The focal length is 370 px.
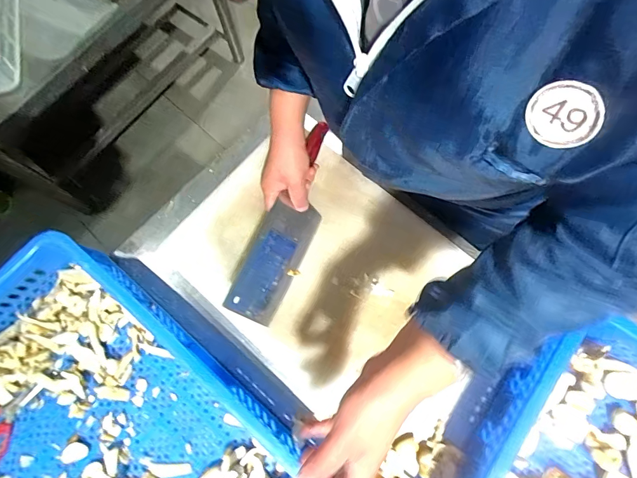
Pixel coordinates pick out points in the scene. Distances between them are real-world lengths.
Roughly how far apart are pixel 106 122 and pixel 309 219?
1.056 meters

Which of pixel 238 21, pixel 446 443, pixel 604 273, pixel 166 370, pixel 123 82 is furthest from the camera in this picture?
pixel 238 21

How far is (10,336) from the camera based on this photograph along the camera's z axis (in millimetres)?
536

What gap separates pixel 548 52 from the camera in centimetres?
15.8

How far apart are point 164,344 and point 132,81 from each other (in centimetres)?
118.3

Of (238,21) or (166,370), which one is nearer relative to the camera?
(166,370)

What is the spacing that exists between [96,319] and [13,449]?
20.3cm

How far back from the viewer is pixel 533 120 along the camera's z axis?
178 millimetres

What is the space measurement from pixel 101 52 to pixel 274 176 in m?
1.031

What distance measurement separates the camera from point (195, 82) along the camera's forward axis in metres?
1.442

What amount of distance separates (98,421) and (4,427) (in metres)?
0.134

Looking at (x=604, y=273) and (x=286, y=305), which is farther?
(x=286, y=305)

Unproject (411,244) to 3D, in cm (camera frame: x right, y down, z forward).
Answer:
(14.3, 0.9, 56.6)

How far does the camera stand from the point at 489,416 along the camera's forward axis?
20.08 inches

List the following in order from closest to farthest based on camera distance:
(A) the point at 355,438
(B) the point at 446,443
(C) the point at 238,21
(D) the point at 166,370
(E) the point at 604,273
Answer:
1. (E) the point at 604,273
2. (A) the point at 355,438
3. (B) the point at 446,443
4. (D) the point at 166,370
5. (C) the point at 238,21

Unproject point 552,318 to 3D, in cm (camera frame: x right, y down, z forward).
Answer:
(17.9, 6.1, 28.0)

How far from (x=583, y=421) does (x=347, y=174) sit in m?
0.481

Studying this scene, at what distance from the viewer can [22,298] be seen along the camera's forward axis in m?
0.551

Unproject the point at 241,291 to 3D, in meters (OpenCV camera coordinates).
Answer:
(-0.107, 0.072, 0.512)

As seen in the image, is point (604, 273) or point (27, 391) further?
point (27, 391)

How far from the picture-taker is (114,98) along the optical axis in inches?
51.11

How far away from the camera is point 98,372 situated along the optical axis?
1.767ft

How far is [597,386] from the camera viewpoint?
49.3 cm
